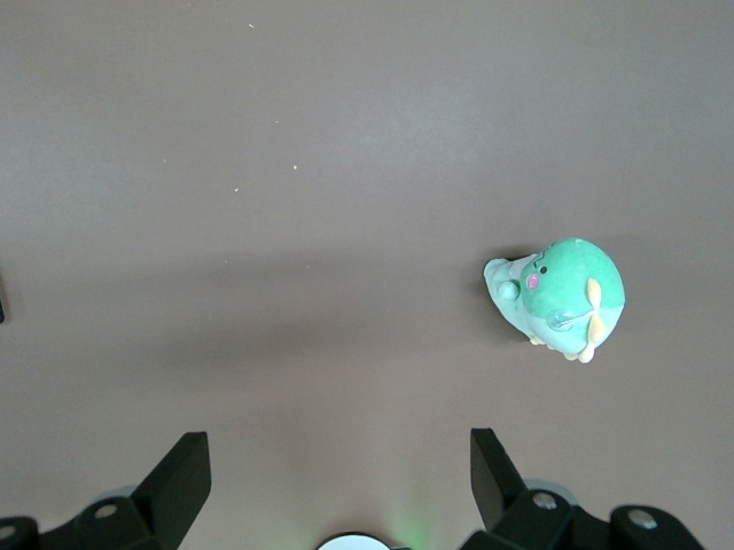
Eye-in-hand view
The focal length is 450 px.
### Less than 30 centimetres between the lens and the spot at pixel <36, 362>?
No.

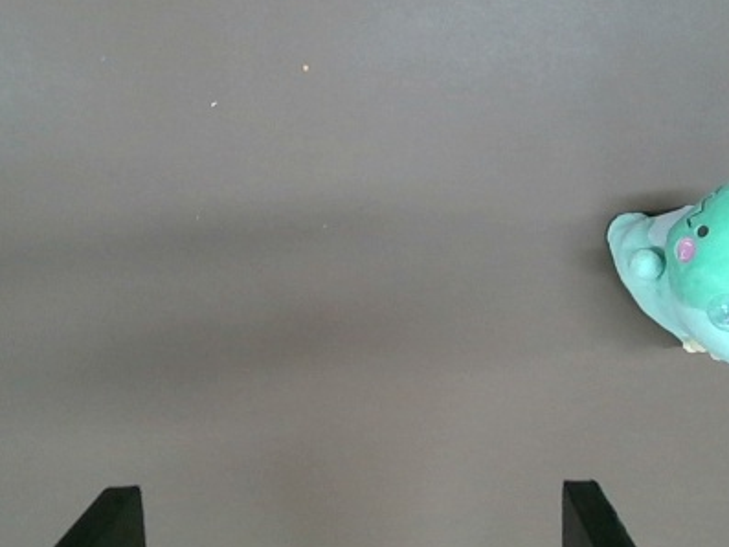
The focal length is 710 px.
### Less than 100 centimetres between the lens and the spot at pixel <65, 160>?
Yes.

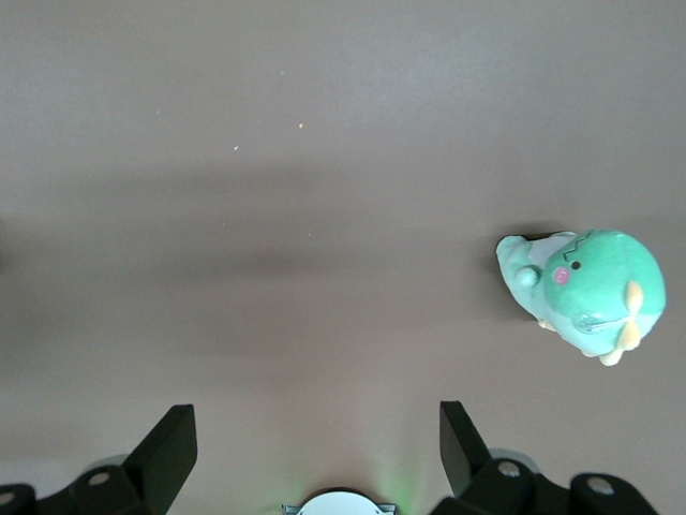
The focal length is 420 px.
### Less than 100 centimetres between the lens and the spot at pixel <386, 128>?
Yes.

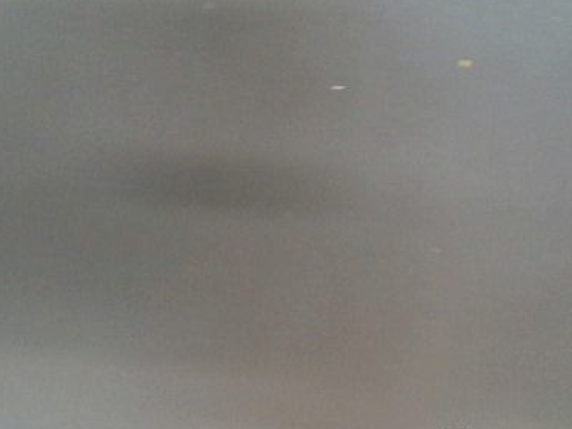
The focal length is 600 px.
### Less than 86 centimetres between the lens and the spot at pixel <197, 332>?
Yes.

